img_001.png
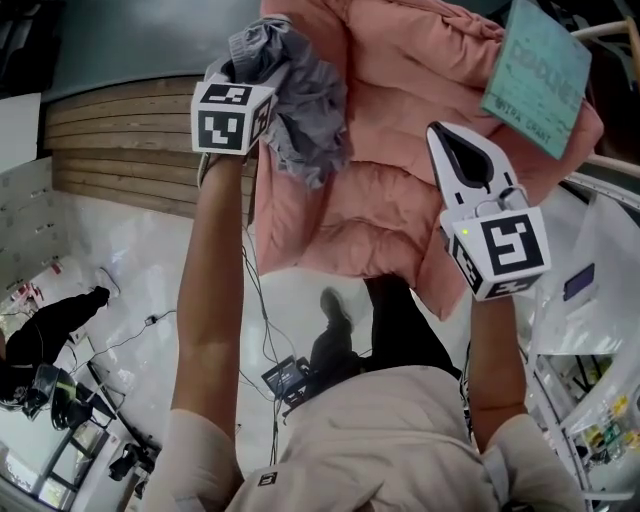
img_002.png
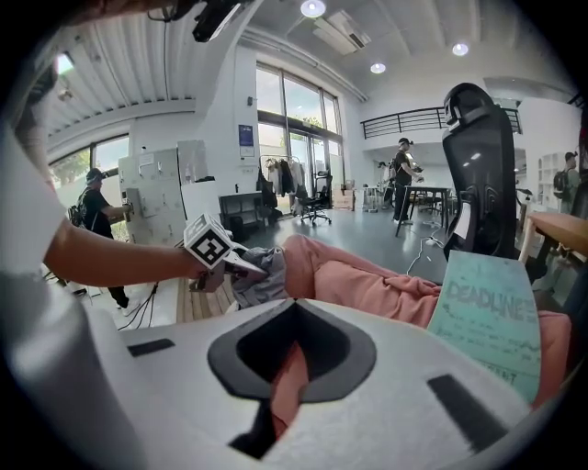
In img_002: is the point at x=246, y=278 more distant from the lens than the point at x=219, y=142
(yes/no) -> no
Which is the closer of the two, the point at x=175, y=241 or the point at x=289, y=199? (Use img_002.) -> the point at x=175, y=241
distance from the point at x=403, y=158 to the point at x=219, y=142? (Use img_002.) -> about 3.5m
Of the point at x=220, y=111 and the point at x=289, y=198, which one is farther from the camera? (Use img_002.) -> the point at x=289, y=198
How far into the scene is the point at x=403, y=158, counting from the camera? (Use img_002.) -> about 2.0m
